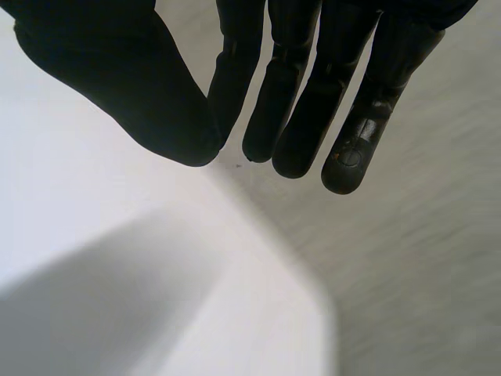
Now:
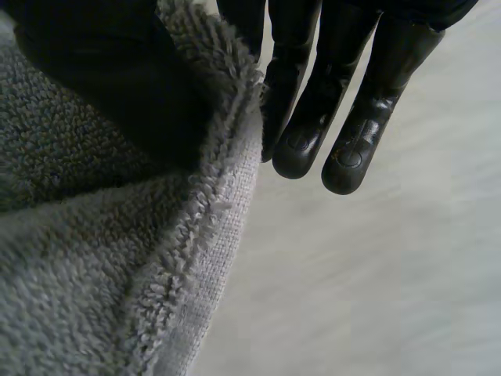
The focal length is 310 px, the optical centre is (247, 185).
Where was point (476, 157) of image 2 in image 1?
out of view
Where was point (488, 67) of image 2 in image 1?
out of view
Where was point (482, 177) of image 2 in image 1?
out of view
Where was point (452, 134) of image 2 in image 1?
out of view
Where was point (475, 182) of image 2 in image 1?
out of view
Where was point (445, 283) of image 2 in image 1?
out of view
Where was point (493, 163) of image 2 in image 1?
out of view
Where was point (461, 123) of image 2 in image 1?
out of view
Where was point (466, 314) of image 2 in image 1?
out of view
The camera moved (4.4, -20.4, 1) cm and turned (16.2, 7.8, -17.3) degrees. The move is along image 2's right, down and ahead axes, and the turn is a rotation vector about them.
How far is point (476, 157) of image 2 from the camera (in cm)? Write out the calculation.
In image 1: out of view, so can't triangulate
Depth by eye ≈ 52.0 cm
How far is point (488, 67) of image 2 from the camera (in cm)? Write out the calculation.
In image 1: out of view, so can't triangulate
Depth by eye ≈ 53.5 cm
